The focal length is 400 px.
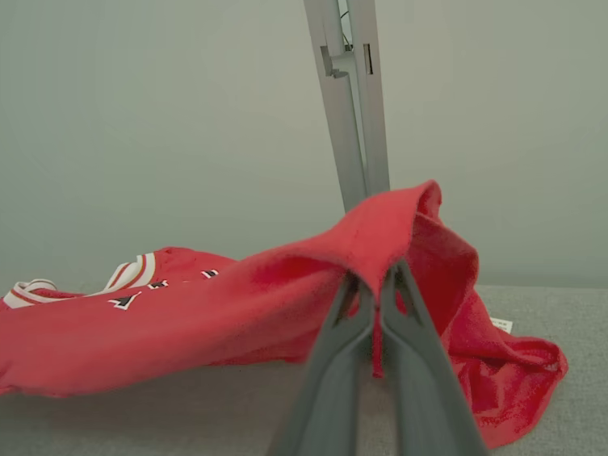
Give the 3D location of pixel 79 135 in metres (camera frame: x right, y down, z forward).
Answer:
(-0.367, -0.152, 0.711)

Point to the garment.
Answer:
(168, 325)

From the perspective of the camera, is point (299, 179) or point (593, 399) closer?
point (593, 399)

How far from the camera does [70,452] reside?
0.263 m

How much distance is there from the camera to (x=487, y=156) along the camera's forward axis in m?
0.495

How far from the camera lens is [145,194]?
2.441 ft

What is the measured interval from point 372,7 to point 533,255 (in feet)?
1.337

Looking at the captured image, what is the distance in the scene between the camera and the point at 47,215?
872 mm

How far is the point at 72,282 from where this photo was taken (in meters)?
0.460

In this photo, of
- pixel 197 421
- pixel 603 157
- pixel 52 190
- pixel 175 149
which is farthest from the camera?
pixel 52 190

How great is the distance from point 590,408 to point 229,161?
55.5 cm

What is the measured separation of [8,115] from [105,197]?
197 mm

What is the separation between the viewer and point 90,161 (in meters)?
0.738

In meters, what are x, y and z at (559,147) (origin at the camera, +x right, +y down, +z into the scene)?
(0.314, -0.101, 0.456)

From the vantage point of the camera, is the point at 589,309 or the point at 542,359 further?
the point at 589,309

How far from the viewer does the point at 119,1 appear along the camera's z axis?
1.786 feet

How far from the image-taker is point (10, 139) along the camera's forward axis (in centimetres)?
77.0

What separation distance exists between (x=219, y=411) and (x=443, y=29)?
432 mm
